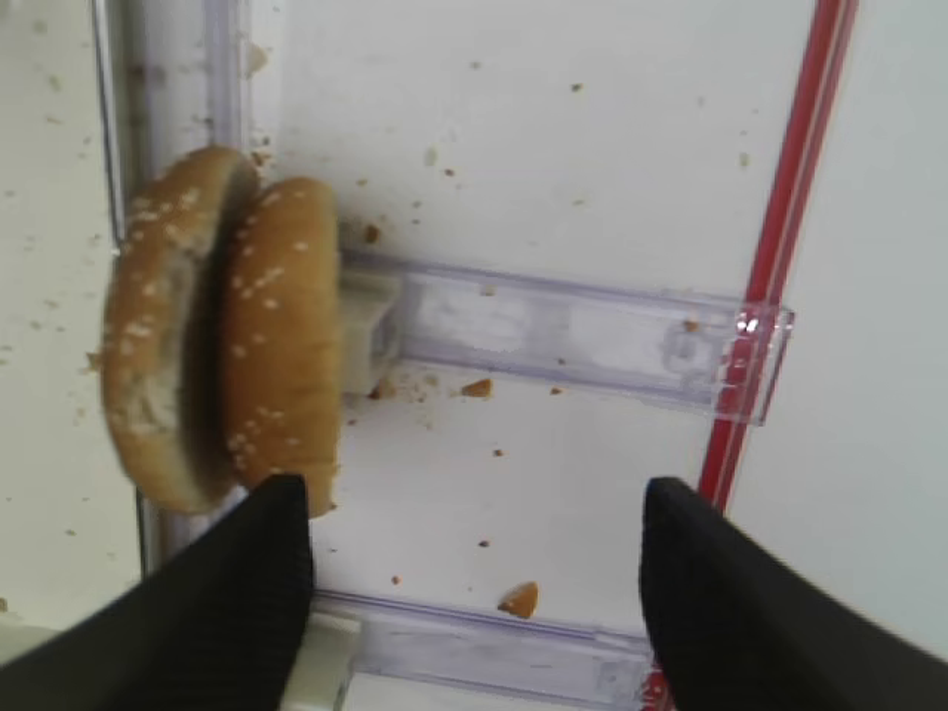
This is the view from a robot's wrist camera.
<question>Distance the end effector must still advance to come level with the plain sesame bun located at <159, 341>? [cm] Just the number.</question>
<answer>3.1</answer>
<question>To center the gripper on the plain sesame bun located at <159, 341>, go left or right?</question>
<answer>left</answer>
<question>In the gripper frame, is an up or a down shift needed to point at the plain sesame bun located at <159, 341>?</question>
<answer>up</answer>
